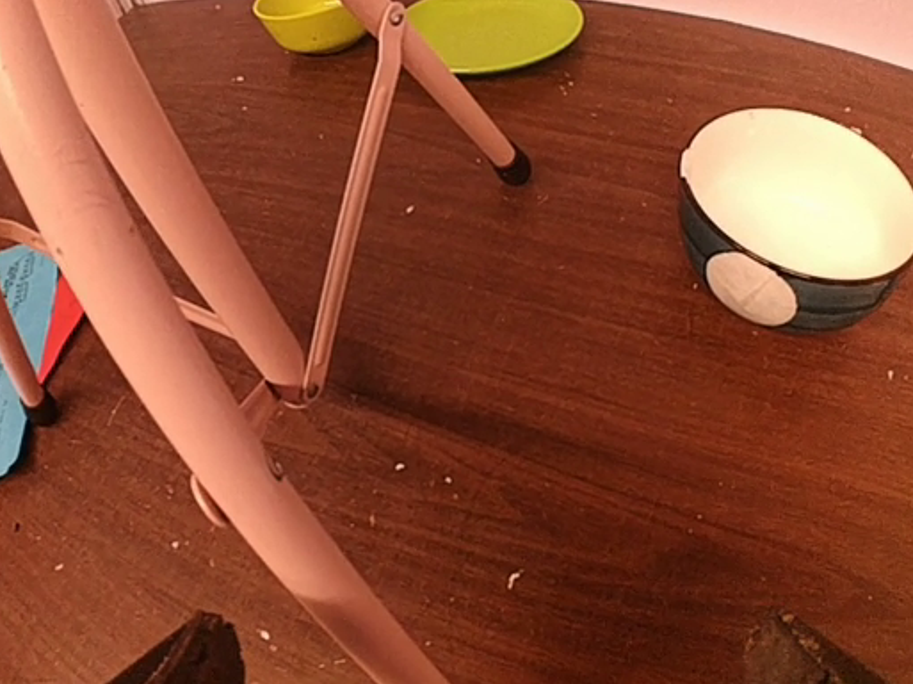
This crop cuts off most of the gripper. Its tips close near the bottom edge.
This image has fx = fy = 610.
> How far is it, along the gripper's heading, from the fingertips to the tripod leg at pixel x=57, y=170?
About 0.8 centimeters along the axis.
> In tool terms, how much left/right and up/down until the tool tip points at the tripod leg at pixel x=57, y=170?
Shift it 6.0 centimeters left and 8.0 centimeters up.
